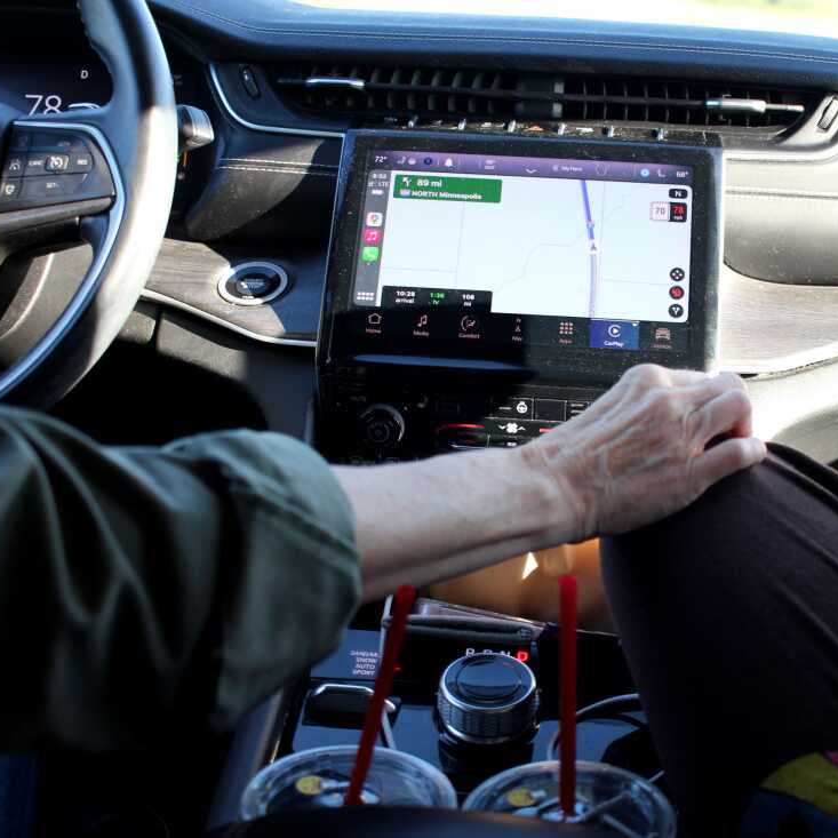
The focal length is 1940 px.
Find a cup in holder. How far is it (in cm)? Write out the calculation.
Location: (591, 798)
Edge pixels: (470, 792), (673, 811)
Size in the image = √((673 - 470)² + (811 - 792)²) = 204 px
True size ≈ 10.0 cm
Distance = focal length × true size / size in the image = 1940 × 10.0 / 204 = 95.1 cm
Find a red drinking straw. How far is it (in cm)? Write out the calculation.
Location: (567, 688)
Edge pixels: (567, 816), (569, 575)
Size in the image = √((569 - 567)² + (816 - 575)²) = 241 px
True size ≈ 11.4 cm
Distance = focal length × true size / size in the image = 1940 × 11.4 / 241 = 91.8 cm
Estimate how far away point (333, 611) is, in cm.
81.0
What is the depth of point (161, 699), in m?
0.777
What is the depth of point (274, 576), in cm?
79.0
